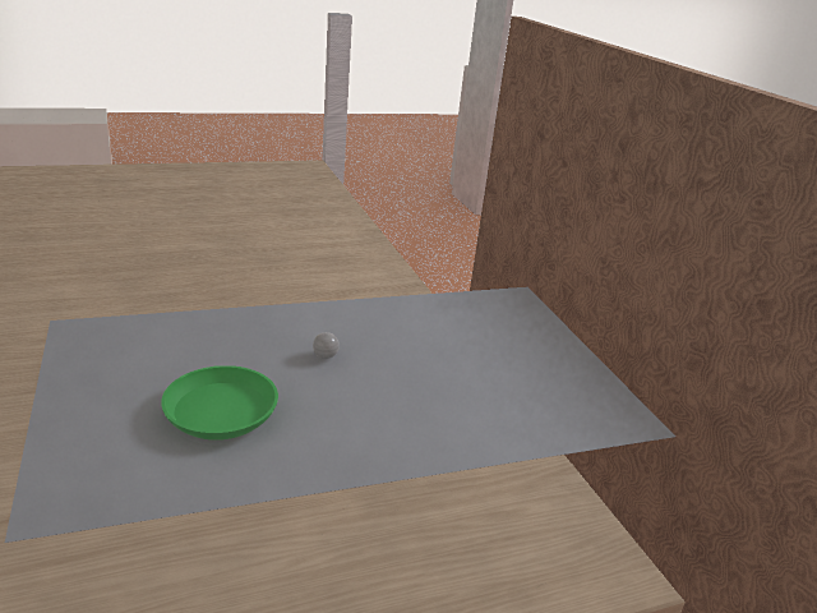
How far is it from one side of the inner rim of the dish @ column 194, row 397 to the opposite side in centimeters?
9.3
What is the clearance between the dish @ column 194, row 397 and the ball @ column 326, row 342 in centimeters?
6.8
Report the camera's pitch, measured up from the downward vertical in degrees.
62
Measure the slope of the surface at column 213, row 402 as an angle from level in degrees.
0
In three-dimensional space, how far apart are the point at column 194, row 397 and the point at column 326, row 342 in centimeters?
13.6
